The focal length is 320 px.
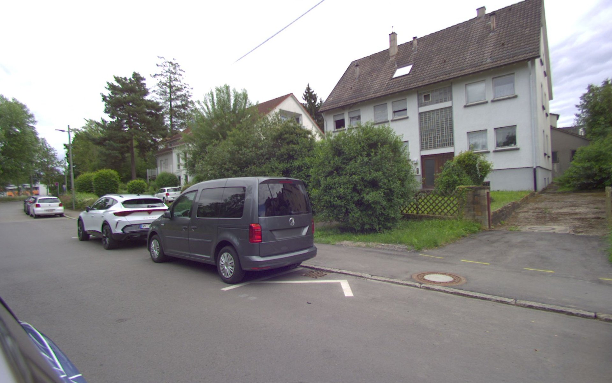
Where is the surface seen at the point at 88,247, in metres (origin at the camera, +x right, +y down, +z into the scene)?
(-5.76, 1.51, 8.62)

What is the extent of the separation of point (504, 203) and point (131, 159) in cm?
5102

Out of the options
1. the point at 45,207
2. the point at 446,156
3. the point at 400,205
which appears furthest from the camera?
the point at 45,207

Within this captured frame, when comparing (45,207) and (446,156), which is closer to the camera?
(446,156)

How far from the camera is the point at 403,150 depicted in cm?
1083

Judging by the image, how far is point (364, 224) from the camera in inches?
365

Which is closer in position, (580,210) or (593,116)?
(580,210)

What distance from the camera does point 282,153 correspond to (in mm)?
13299

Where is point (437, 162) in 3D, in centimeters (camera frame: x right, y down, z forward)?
(867, -173, 2026)

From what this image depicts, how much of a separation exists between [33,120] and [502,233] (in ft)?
258

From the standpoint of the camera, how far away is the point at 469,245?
23.8ft

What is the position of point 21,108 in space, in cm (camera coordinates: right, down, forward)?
(-5253, -1500, 5978)

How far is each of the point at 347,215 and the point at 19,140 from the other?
70.5 meters

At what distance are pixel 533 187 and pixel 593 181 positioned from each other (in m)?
2.42

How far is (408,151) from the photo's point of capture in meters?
10.0

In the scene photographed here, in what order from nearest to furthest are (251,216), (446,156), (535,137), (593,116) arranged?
(251,216)
(535,137)
(446,156)
(593,116)

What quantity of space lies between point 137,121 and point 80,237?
35188 mm

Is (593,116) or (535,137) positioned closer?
(535,137)

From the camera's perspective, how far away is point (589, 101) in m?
26.2

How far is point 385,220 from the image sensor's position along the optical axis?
9297 mm

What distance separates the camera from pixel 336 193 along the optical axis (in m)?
9.28

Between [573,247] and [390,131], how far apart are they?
5.11 m

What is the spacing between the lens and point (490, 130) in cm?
1820
